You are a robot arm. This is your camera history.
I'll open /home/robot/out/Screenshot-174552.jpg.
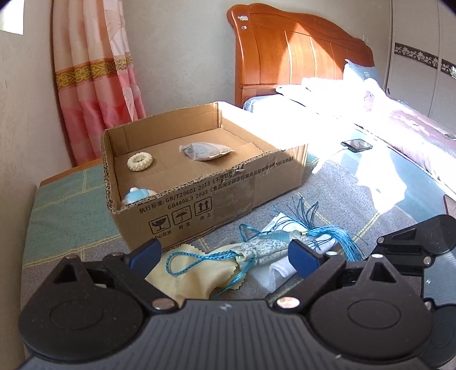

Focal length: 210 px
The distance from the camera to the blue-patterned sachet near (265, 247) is 17.5 centimeters.
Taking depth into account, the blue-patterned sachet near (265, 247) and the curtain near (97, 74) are 75.1 centimeters apart.
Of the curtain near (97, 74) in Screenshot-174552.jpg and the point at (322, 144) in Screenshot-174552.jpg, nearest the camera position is the curtain near (97, 74) in Screenshot-174552.jpg.
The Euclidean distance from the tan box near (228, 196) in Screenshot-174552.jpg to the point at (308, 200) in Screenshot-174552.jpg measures 13.1 centimeters.
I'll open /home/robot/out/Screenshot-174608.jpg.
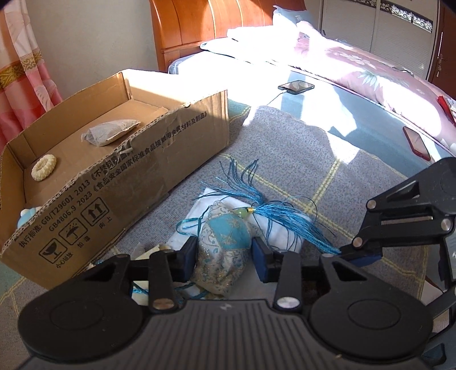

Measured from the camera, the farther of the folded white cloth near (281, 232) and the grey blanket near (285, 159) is the grey blanket.
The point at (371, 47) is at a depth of 175.8 centimeters.
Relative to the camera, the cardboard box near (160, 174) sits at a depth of 17.8 centimeters.
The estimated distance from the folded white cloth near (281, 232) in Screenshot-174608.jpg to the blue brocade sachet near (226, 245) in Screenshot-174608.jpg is 4.4 centimeters.
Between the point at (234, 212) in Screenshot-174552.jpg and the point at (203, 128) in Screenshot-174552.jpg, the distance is 25.3 centimeters.
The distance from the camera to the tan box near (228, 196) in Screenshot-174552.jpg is 22.8 centimeters.
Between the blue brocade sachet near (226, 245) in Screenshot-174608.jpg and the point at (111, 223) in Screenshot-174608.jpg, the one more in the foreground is the blue brocade sachet near (226, 245) in Screenshot-174608.jpg.
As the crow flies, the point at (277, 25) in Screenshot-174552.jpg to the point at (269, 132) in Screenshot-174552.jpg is 119.7 centimeters.
